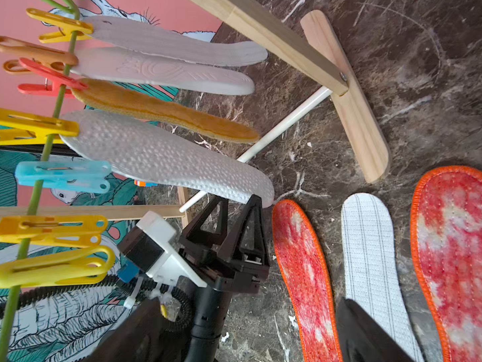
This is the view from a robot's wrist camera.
Query: to point at the yellow clip at <34, 127> how must the gripper move in left right and up down
(Unit: meters) Roughly is fine.
Result: 0.16 meters left, then 0.05 meters up
Query: Vertically, in the tool's frame, how far is it from the tool tip's line to the red clip at <59, 79> (meters)? Roughly is fine.
Result: 0.07 meters up
Query: How far is the red clip at <59, 79> laterally from where the fingertips are (meters)? Roughly is fine.
Result: 0.17 meters left
Query: how far till the fingertips are even with the red clip at <59, 79>
(Unit: meters) Roughly is fine.
Result: 0.15 meters
Query: Project the fingertip-to-yellow clip at <34, 127> vector onto the approach axis: how long is it (meters)? Roughly is fine.
Result: 0.10 meters
